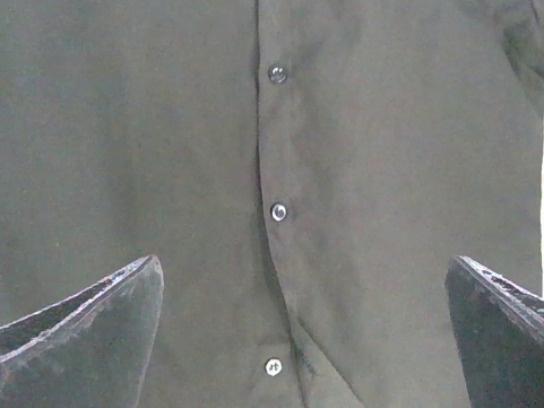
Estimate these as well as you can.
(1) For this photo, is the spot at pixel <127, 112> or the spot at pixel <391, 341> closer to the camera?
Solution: The spot at pixel <127, 112>
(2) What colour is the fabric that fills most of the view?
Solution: The fabric is dark grey.
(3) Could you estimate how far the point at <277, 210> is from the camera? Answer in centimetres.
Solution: About 36.4 cm
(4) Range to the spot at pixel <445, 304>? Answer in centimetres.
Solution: About 41.1 cm
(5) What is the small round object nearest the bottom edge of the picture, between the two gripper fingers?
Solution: It is a button.
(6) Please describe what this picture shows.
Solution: The picture shows a close view of a dark grey button-up garment lying spread out, with the two dark fingers of a gripper reaching in from the lower left and lower right.
